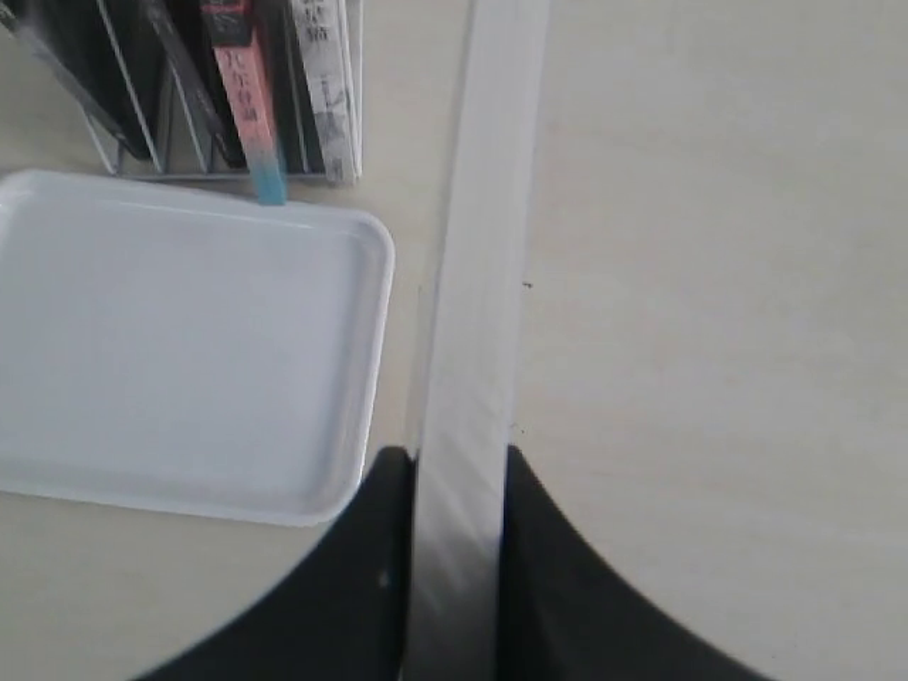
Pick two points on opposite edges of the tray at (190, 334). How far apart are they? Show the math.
Actual size ≈ 19.4 cm
Edges: (160, 509), (201, 192)
Size in pixels = √((201 - 160)² + (509 - 192)²) = 320 px
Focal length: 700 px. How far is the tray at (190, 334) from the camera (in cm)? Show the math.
Distance = focal length × actual size / size in pixels = 700 × 19.4 / 320 = 42.4 cm
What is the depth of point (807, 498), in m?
0.419
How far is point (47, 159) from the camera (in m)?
0.463
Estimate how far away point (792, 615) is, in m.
0.401
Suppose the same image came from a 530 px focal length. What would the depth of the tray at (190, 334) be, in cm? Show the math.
Distance = focal length × actual size / size in pixels = 530 × 19.4 / 320 = 32.1 cm
